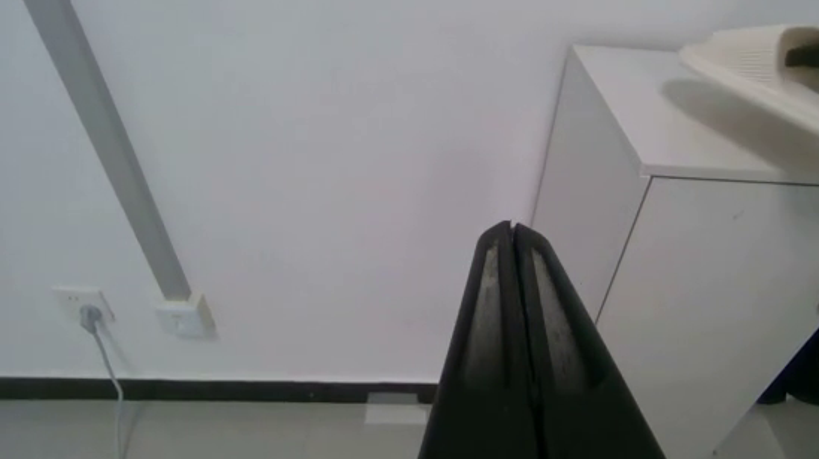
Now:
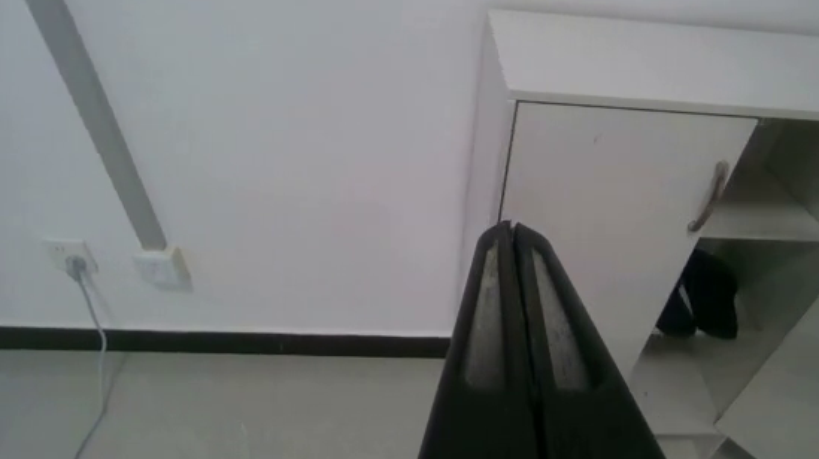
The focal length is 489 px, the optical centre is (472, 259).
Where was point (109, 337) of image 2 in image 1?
[124, 386]
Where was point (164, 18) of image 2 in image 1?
[196, 55]
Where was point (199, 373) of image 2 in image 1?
[222, 425]
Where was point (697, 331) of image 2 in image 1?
[787, 397]
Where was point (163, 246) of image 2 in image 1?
[187, 296]
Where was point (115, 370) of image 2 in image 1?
[132, 419]
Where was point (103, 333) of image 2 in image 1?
[118, 382]
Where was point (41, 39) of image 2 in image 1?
[56, 79]
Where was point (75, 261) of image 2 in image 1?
[90, 311]
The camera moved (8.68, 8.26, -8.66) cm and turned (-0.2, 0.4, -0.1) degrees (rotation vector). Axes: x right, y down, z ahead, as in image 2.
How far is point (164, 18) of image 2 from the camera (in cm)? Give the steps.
Match in image 1: (196, 55)
Lens distortion: small
Without the rotation = (196, 55) rotated by (0.2, -0.4, 0.1) degrees = (191, 52)
Disparity in y = 52 - 18 = 34 px
Pixels from centre = 52 - 259 = -207 px
Depth = (focal length * move down - pixels from centre * move ahead) / disparity = (489 * 8.26 - (-207) * (-8.66)) / 34 = (4039.14 - 1792.62) / 34 = 2246.52 / 34 = 66.1 cm
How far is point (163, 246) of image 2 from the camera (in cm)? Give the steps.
Match in image 1: (187, 296)
Lens distortion: small
Without the rotation = (187, 296) rotated by (0.2, -0.4, 0.1) degrees = (182, 294)
Disparity in y = 294 - 246 = 48 px
Pixels from centre = 294 - 259 = 35 px
Depth = (focal length * move down - pixels from centre * move ahead) / disparity = (489 * 8.26 - 35 * (-8.66)) / 48 = (4039.14 - (-303.1)) / 48 = 4342.24 / 48 = 90.5 cm
